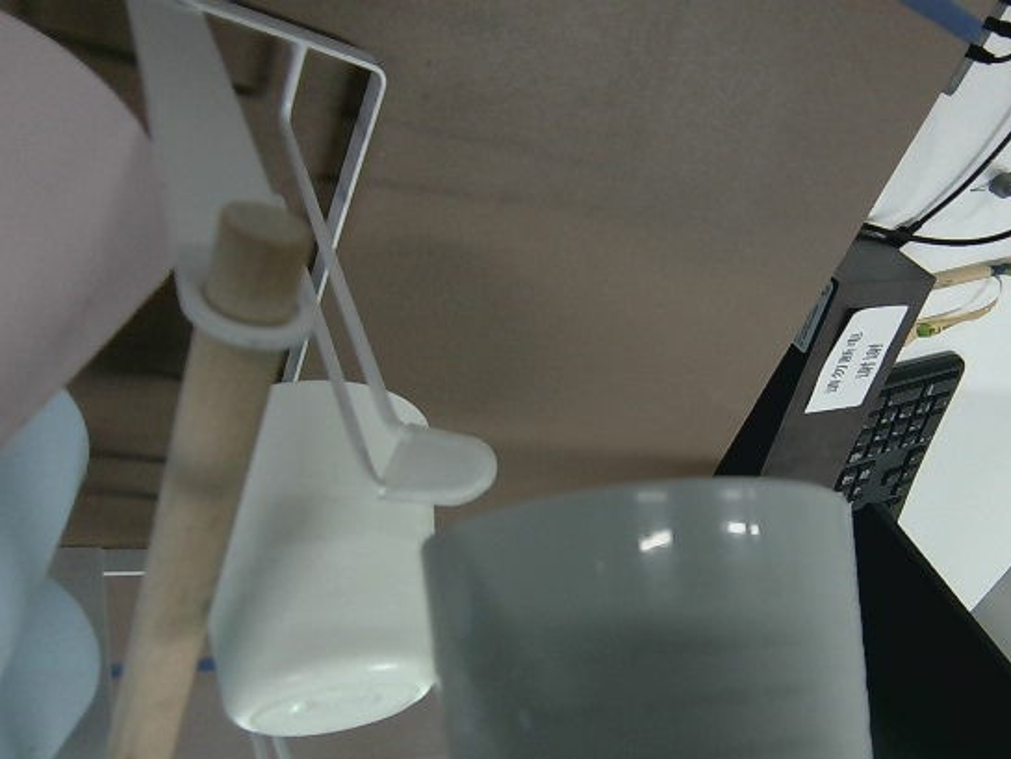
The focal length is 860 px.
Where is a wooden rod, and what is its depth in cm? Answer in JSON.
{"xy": [262, 249], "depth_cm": 12.4}
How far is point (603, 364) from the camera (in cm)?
41.3
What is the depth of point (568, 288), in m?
0.375
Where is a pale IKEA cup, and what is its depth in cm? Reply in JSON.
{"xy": [653, 667], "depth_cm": 11.3}
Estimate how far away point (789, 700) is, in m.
0.119
